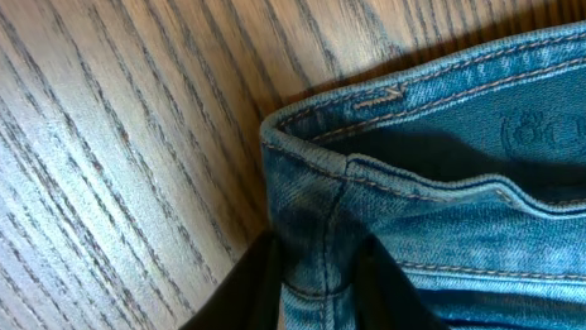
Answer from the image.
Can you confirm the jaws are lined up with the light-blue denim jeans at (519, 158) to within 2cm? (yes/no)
no
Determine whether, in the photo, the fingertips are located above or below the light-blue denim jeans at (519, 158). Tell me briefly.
In the photo, the fingertips are below the light-blue denim jeans at (519, 158).
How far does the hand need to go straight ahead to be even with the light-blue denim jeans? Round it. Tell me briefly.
I'd say 1cm.
